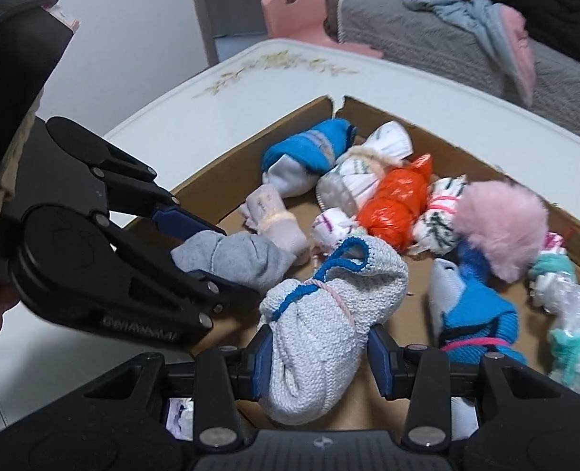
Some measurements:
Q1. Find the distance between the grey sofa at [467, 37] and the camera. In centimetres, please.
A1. 78.4 centimetres

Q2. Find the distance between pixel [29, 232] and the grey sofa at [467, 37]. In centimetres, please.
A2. 105.9 centimetres

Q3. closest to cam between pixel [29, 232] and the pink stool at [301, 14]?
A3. pixel [29, 232]

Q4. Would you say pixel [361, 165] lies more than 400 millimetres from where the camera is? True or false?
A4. false

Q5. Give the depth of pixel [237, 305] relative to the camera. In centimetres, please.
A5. 22.8 centimetres

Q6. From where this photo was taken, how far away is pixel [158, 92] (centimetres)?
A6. 126.2 centimetres

